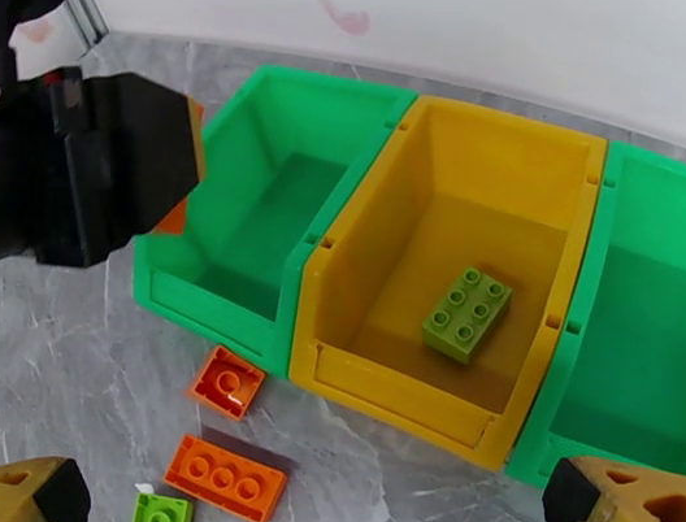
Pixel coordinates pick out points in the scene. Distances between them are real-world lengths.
point (199, 521) to point (172, 179) straight line: 8 inches
depth offset point (647, 73) relative to point (165, 484): 3 inches
line length point (140, 214) to point (647, 73): 15 inches
camera-nearest of point (172, 179) and point (251, 152): point (172, 179)
larger camera distance point (199, 521) or point (428, 59): point (428, 59)
point (140, 214) depth estimate: 7 inches
